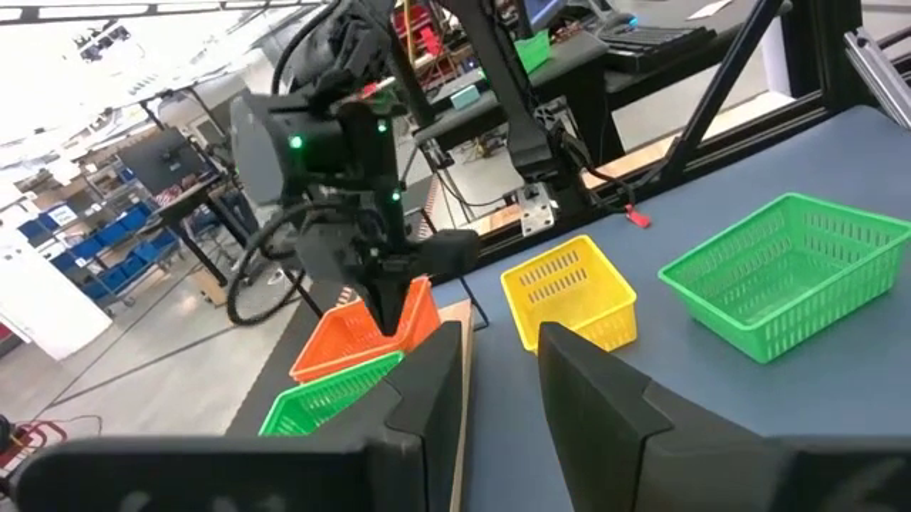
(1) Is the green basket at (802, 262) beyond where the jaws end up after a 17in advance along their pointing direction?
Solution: No.
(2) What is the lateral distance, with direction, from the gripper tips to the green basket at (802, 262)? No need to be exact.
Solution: 12in right.
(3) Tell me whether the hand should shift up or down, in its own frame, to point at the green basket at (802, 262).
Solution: Down.
